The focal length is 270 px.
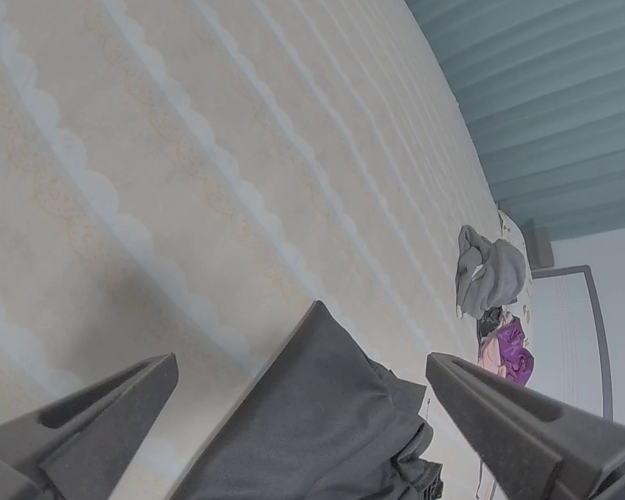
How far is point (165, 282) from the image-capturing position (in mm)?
136

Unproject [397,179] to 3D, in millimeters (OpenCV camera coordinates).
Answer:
(117, -95, 358)

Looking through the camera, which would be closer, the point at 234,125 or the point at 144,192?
the point at 144,192

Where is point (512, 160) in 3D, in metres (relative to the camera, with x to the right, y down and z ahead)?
(1.137, -0.481, 1.280)

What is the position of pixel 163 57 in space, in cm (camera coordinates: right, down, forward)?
(-10.0, -12.8, 14.1)

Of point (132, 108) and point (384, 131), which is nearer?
point (132, 108)

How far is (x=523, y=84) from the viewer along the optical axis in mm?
999

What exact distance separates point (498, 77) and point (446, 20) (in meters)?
0.39

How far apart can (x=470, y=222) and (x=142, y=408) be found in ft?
2.51

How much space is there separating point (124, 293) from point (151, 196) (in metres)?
0.05

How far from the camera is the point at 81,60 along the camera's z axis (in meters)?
0.10

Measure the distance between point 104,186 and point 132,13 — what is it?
130mm

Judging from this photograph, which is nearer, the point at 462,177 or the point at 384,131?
the point at 384,131

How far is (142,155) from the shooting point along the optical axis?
131mm

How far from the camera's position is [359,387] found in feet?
0.72

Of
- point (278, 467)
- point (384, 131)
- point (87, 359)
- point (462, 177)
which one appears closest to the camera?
point (87, 359)

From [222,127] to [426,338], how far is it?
36.4 cm

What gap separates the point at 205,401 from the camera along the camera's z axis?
0.14 meters

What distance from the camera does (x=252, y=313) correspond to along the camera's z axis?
0.568 ft

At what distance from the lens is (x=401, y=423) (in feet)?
0.84

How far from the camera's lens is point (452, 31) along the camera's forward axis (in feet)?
3.29

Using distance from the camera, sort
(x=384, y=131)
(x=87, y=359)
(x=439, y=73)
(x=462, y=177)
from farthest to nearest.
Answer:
(x=439, y=73) → (x=462, y=177) → (x=384, y=131) → (x=87, y=359)

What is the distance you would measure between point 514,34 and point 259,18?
143.9cm
